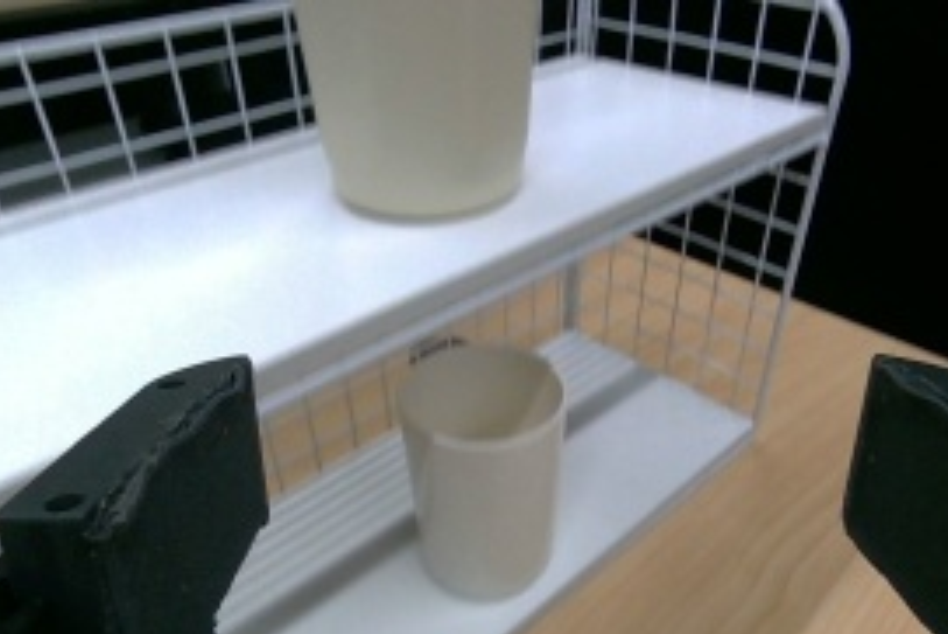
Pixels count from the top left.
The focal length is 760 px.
In reality, the cup located at 480,464 is 6.2 cm wide.
Taking its longest dimension, the cup located at 480,464 measures about 11.8 cm.
Weighing the cup located at 480,464 against the tumbler located at 418,96 for camera distance, the nearer is the tumbler.
Between the tumbler located at 418,96 and the cup located at 480,464, the distance is 13.6 cm.
